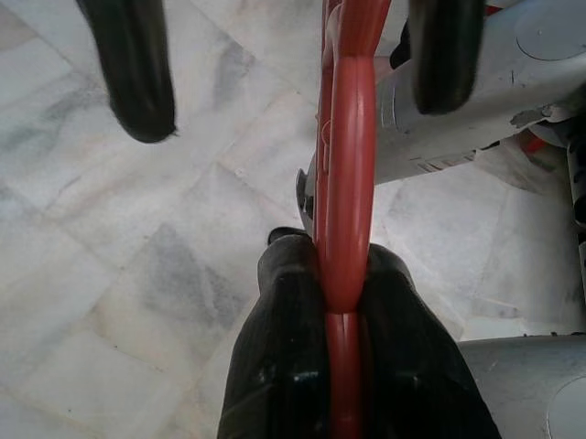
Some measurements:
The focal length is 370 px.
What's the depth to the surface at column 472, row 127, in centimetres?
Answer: 27.8
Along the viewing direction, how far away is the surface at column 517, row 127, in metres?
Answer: 0.265
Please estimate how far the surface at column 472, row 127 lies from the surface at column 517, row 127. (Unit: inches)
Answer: 1.2
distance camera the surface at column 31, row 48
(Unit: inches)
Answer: 34.1
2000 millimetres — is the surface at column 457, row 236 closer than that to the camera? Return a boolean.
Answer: true
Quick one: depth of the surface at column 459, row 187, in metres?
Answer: 0.981
